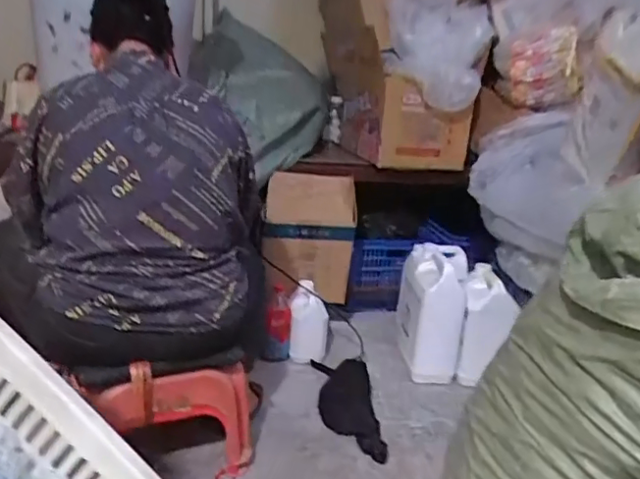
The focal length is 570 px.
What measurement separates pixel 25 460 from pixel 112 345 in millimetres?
511

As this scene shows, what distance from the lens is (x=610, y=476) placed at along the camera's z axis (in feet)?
2.16

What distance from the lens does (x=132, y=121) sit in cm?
100.5

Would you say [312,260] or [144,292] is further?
[312,260]

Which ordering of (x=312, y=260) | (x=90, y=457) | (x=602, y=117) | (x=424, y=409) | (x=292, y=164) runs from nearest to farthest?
(x=90, y=457)
(x=602, y=117)
(x=424, y=409)
(x=312, y=260)
(x=292, y=164)

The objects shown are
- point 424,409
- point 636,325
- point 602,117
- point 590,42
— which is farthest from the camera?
point 424,409

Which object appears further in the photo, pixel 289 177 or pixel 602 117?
pixel 289 177

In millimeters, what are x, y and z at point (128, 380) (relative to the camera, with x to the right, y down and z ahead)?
(-355, 261, 1058)

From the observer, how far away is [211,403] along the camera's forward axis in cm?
114.4

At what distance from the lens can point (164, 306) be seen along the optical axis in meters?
1.02

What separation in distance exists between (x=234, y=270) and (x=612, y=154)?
82.6 centimetres

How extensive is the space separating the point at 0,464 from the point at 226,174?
2.307ft

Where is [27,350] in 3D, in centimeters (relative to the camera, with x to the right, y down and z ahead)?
(-25.4, 9.7, 49.6)

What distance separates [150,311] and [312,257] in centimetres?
79.8

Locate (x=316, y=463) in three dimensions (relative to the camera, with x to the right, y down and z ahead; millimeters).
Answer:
(-8, 509, 1295)

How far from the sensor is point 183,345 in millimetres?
1060

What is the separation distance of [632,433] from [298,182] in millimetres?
1329

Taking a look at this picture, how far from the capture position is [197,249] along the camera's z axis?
103.9 centimetres

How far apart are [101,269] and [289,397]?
0.76m

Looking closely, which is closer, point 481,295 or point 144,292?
point 144,292

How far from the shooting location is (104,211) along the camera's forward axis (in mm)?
973

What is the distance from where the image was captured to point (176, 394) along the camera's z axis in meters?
1.10

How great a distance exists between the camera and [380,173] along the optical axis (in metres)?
1.88
